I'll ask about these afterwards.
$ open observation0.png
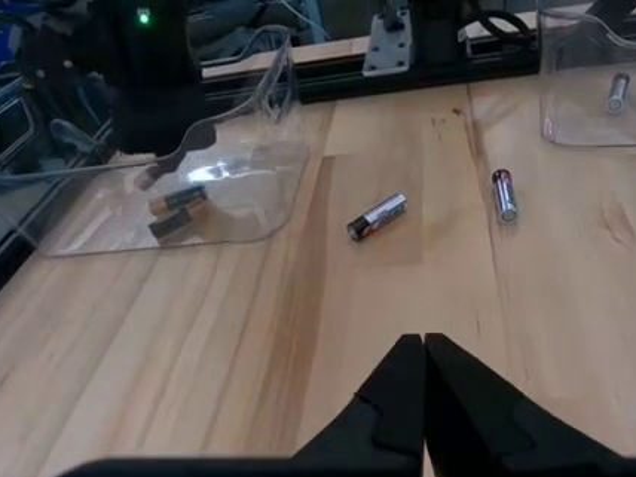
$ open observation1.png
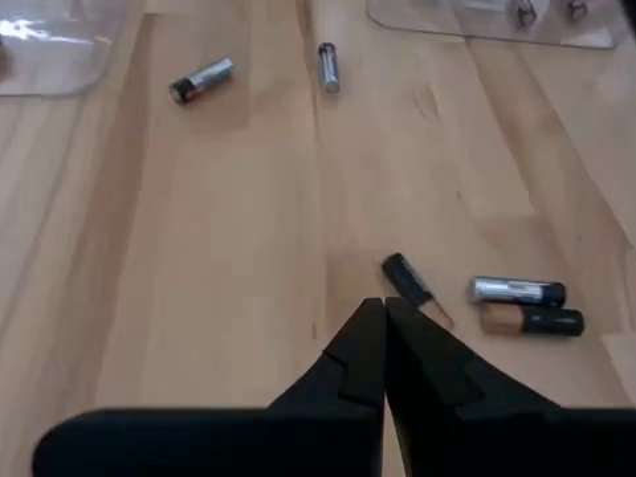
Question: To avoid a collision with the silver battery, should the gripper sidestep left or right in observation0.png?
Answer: Left.

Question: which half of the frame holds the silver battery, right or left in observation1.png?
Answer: Left.

